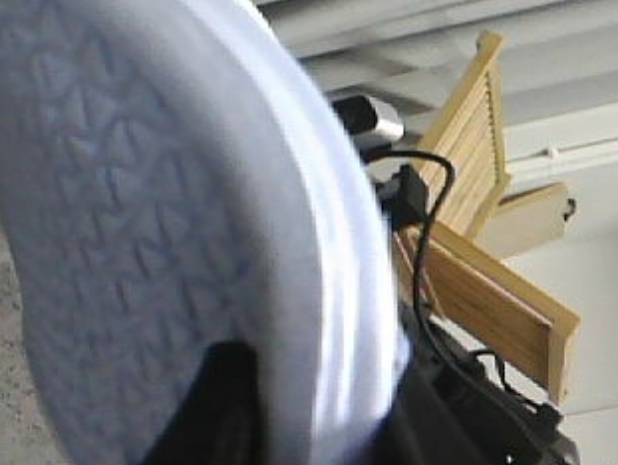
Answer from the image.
So which is further, the spot at pixel (116, 110) or the spot at pixel (386, 370)? spot at pixel (116, 110)
What's the camera's distance to the spot at pixel (98, 66)? Report lengths in m. A rough figure will do. Number only. 0.12
Kindly provide the distance between the spot at pixel (386, 370) and the spot at pixel (525, 197). Report lengths in m. A rough figure will do. Number only. 1.49
Farther one, the spot at pixel (376, 80) or the spot at pixel (82, 193)? spot at pixel (376, 80)
Which is at a greater distance from the camera, the spot at pixel (334, 404) or the spot at pixel (525, 197)? spot at pixel (525, 197)
